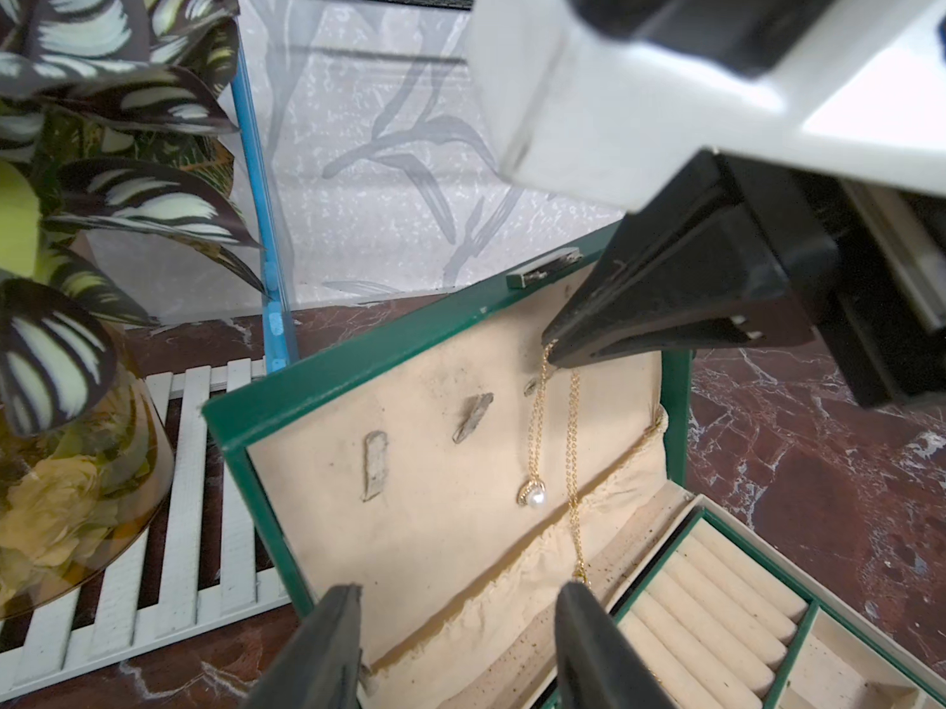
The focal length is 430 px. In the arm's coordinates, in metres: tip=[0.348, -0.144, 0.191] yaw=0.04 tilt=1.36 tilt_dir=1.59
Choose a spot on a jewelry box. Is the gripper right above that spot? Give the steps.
Jewelry box: at (375, 354)
Where the gripper would land: below the image
Gap right in the image ≈ -0.027 m
Gap up in the image ≈ 0.060 m
Image right, in the arm's axes = (cos(yaw), sin(yaw)) = (cos(0.04), sin(0.04)) = (0.999, 0.040)
Image up, in the arm's axes = (-sin(yaw), cos(yaw)) = (-0.040, 0.999)
Move = gap right · image right + gap up · image up = -0.027 · (0.999, 0.040) + 0.060 · (-0.040, 0.999) = (-0.029, 0.059) m
New position = tip + move = (0.348, -0.144) + (-0.029, 0.059) = (0.319, -0.085) m
Distance to move = √((-0.029)² + 0.059²) = 0.066 m
Lined up (within 0.02 m)? 0.066 ≥ 0.02, so no
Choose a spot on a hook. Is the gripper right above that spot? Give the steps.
Hook: at (531, 385)
Where the gripper would land: below the image
Gap right in the image ≈ 0.035 m
Gap up in the image ≈ 0.098 m
Image right, in the arm's axes = (cos(yaw), sin(yaw)) = (cos(0.04), sin(0.04)) = (0.999, 0.040)
Image up, in the arm's axes = (-sin(yaw), cos(yaw)) = (-0.040, 0.999)
Move = gap right · image right + gap up · image up = 0.035 · (0.999, 0.040) + 0.098 · (-0.040, 0.999) = (0.031, 0.099) m
New position = tip + move = (0.348, -0.144) + (0.031, 0.099) = (0.379, -0.045) m
Distance to move = √(0.031² + 0.099²) = 0.104 m
Lined up (within 0.02 m)? 0.104 ≥ 0.02, so no
